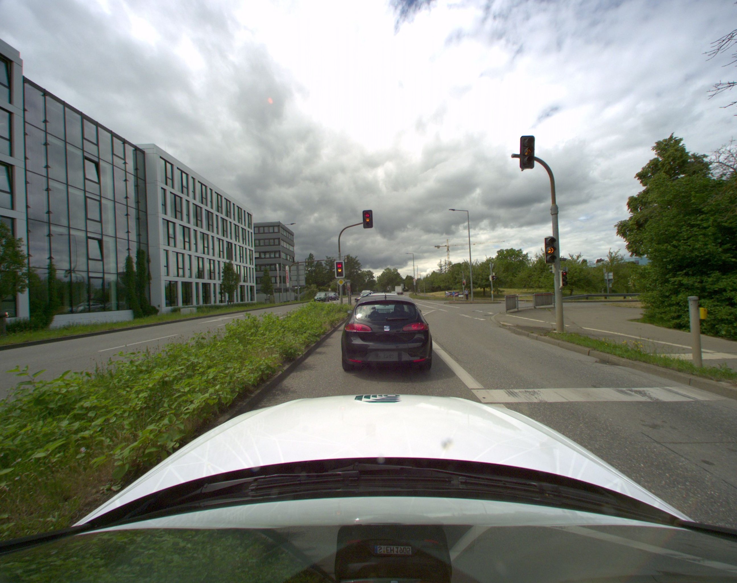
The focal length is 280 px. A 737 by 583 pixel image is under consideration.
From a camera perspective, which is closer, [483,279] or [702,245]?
[702,245]

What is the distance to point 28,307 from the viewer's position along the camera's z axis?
738 inches

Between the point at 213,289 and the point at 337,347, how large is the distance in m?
40.7

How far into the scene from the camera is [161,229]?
103ft

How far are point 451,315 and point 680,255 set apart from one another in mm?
9759

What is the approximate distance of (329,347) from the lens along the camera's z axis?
7530 mm

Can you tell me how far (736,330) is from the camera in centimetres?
792

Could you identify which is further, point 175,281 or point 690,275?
point 175,281

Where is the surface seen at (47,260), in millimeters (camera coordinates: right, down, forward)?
(-25142, -2208, 21276)

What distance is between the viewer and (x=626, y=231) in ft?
65.1

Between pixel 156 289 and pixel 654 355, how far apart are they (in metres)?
38.9

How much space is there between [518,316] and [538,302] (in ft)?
20.5

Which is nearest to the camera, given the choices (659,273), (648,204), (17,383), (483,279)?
(17,383)

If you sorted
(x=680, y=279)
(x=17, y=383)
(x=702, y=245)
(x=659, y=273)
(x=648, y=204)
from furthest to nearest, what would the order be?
(x=648, y=204) > (x=659, y=273) > (x=680, y=279) > (x=702, y=245) > (x=17, y=383)

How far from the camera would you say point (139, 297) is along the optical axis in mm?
29215

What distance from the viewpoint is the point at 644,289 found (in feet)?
40.7

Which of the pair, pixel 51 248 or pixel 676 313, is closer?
pixel 676 313

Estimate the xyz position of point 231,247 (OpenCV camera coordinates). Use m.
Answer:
(-24.12, -7.06, 46.79)

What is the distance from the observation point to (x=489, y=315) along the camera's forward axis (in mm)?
16211

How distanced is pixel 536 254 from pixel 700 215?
136 feet

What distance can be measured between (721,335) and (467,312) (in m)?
10.7

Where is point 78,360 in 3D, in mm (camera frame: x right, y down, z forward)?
(-7458, 1747, 6956)

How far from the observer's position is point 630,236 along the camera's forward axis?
1894 centimetres
